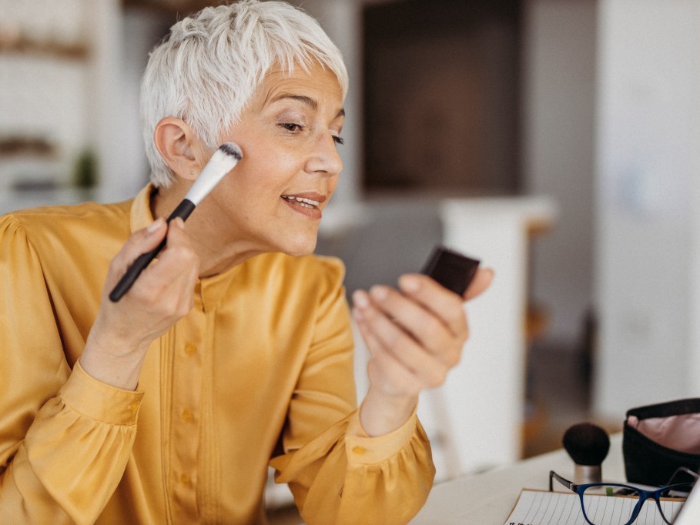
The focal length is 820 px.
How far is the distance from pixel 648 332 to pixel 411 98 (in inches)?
114

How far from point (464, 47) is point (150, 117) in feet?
15.9

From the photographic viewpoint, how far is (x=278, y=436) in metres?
1.11

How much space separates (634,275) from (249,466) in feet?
8.85

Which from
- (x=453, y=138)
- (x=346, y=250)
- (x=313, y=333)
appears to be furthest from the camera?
(x=453, y=138)

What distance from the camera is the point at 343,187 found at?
5117mm

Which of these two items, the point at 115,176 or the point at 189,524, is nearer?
the point at 189,524

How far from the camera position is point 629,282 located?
3.44 metres

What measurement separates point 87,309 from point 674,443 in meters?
0.73

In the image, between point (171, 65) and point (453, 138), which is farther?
point (453, 138)

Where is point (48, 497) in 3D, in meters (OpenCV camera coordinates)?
(-0.29, 0.23, 0.80)

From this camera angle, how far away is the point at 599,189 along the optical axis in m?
3.55

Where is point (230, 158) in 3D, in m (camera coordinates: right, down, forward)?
(-0.12, -0.11, 0.85)

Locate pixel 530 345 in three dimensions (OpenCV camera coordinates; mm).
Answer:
(992, 456, 4555)

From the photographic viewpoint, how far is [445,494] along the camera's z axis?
39.5 inches

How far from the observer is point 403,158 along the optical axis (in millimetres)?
5796

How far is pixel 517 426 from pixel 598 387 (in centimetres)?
80

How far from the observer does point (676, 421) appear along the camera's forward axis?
1.00 meters

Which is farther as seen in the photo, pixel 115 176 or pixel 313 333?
pixel 115 176

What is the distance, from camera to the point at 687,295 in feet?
10.6

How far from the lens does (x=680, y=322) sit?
3282mm

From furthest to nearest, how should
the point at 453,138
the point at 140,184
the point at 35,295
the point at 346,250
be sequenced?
1. the point at 453,138
2. the point at 140,184
3. the point at 346,250
4. the point at 35,295

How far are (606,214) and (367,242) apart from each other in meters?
1.43
